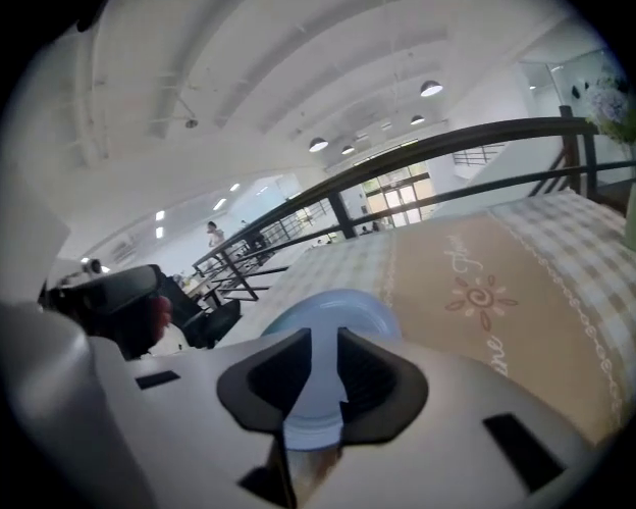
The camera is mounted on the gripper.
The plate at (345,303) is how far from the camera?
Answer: About 1.0 ft from the camera.
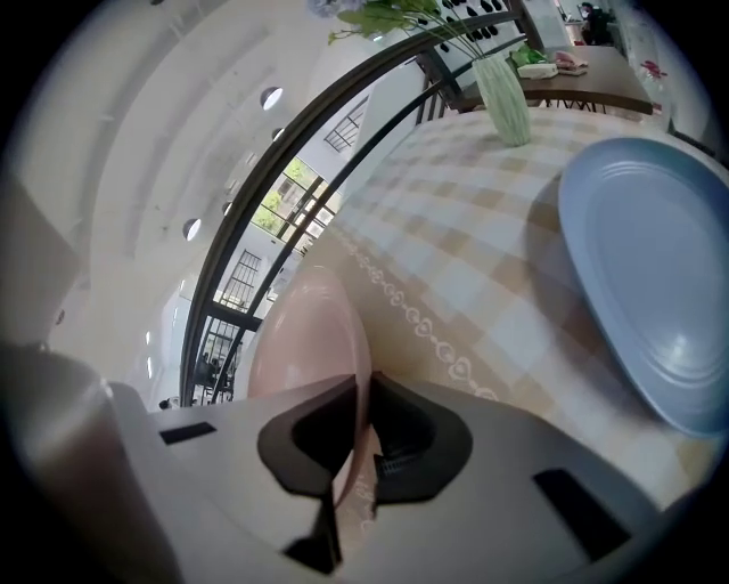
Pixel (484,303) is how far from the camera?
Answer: About 0.4 ft from the camera.
